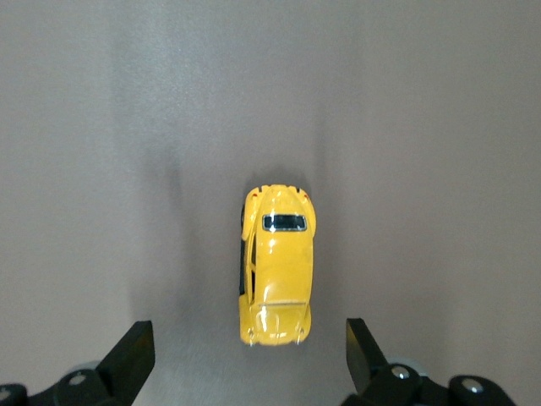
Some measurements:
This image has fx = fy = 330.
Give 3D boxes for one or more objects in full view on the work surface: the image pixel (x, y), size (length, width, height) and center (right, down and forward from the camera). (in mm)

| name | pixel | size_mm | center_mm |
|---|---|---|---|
| yellow toy car | [278, 222] | [102, 46, 33] | [3, 41, 214] |

